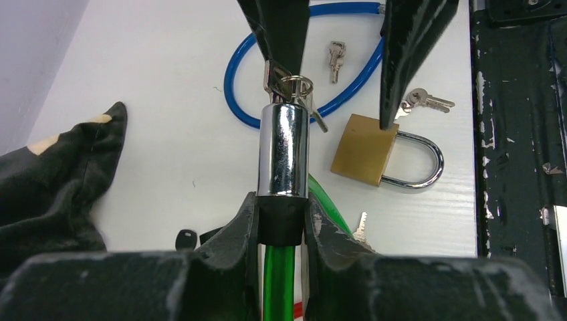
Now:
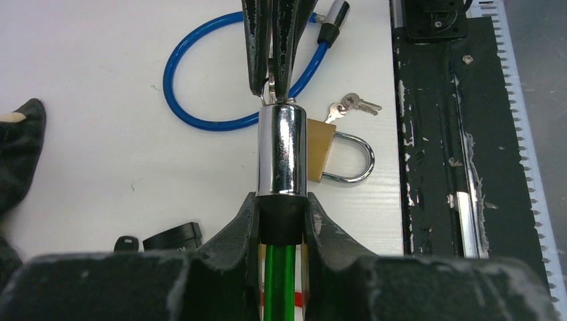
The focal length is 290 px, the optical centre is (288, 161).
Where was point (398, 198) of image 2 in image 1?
[473, 209]
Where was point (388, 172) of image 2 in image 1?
[460, 178]
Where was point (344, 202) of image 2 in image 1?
[406, 210]
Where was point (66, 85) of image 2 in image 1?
[144, 89]
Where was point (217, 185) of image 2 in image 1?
hidden
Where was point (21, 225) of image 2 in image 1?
[105, 213]
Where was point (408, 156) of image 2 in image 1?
[486, 160]
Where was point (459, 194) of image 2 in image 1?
[557, 208]
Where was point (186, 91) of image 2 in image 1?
[245, 91]
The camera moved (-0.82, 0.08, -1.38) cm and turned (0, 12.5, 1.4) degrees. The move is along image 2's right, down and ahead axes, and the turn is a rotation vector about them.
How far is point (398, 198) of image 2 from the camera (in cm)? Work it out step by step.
In image 1: (473, 209)
Lens distortion: small
Without the rotation = (473, 209) rotated by (0, -12.5, -1.4) degrees = (395, 201)
Parallax in x = 395 - 398 = -3 px, too small to triangulate
Depth by eye ≈ 29.8 cm
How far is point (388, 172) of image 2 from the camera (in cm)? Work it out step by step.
In image 1: (460, 178)
Lens distortion: small
Without the rotation = (460, 178) rotated by (0, -12.5, -1.4) degrees = (384, 173)
Parallax in x = 384 - 388 = -4 px, too small to triangulate
Depth by eye ≈ 30.8 cm
